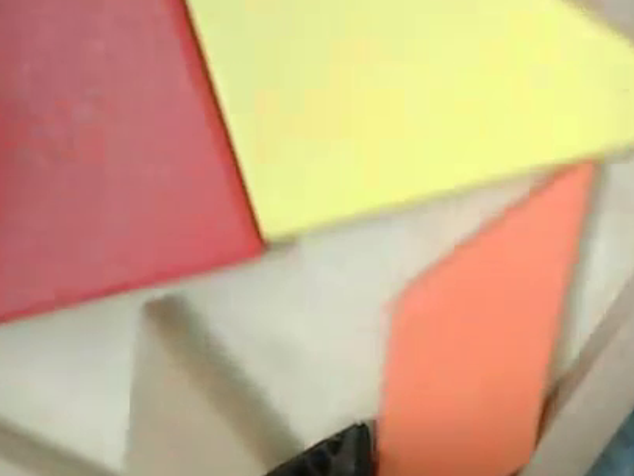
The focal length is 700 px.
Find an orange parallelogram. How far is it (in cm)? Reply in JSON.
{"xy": [475, 362], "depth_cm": 11.1}
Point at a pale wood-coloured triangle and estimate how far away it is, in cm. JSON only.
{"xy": [192, 433], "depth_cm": 11.6}
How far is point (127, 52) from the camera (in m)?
0.094
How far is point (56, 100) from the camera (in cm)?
9.5
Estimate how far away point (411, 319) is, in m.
0.109
